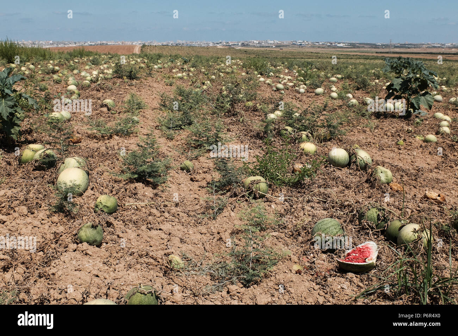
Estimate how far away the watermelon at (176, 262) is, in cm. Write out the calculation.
Endpoints: (168, 262), (183, 262)
True size ≈ 17.5 cm
Size in the image = 183 - 168 = 15 px
Focal length ≈ 300 px
Distance = focal length × true size / size in the image = 300 × 17.5 / 15 = 350.0 cm
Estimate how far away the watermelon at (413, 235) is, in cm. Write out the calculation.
Endpoints: (397, 238), (430, 238)
True size ≈ 40.0 cm
Size in the image = 430 - 397 = 33 px
Distance = focal length × true size / size in the image = 300 × 40.0 / 33 = 363.6 cm
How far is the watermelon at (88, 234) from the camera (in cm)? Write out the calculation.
Endpoints: (77, 234), (103, 234)
True size ≈ 31.6 cm
Size in the image = 103 - 77 = 26 px
Distance = focal length × true size / size in the image = 300 × 31.6 / 26 = 364.6 cm
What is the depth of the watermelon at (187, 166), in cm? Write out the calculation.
Endpoints: (180, 166), (193, 166)
True size ≈ 27.4 cm
Size in the image = 193 - 180 = 13 px
Distance = focal length × true size / size in the image = 300 × 27.4 / 13 = 632.3 cm
